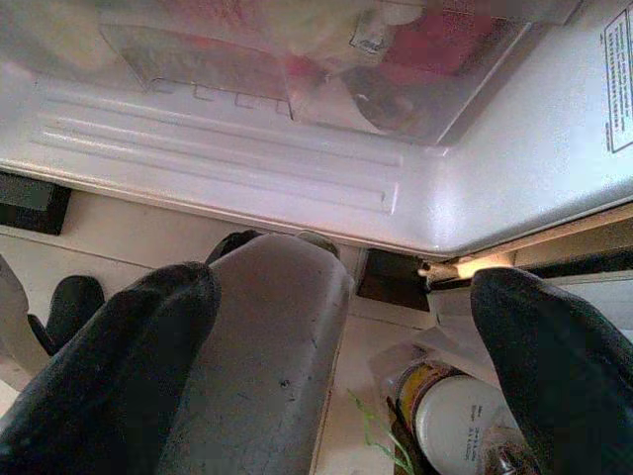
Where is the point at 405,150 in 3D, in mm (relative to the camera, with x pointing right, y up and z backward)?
(98, 91, -444)

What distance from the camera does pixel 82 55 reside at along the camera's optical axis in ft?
1.492

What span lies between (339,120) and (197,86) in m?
0.169

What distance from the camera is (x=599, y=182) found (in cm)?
19.6

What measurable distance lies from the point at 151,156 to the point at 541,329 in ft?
1.541

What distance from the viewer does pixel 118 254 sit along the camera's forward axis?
58.9cm

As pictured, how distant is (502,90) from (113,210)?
1.738ft

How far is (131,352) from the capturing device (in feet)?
0.210

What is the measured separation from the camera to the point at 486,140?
1.139ft

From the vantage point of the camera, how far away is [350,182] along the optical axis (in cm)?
45.0

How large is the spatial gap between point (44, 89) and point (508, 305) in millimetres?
572

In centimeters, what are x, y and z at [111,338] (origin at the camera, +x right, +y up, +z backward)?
(-3.3, -1.7, -6.3)

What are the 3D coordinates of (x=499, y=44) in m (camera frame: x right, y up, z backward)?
(0.133, 0.138, -0.291)

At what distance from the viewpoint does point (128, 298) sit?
0.072 metres

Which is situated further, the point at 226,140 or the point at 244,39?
the point at 226,140

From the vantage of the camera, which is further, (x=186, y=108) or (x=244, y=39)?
(x=186, y=108)

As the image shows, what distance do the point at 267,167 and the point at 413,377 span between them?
271mm

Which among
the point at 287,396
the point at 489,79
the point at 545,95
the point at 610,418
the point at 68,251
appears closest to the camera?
the point at 610,418

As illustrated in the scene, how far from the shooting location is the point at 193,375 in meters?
0.097

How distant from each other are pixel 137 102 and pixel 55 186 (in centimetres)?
20.8

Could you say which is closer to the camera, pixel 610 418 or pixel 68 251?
pixel 610 418

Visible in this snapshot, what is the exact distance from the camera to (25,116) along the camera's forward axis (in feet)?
1.586

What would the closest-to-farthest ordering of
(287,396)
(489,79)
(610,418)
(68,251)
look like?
(610,418), (287,396), (489,79), (68,251)
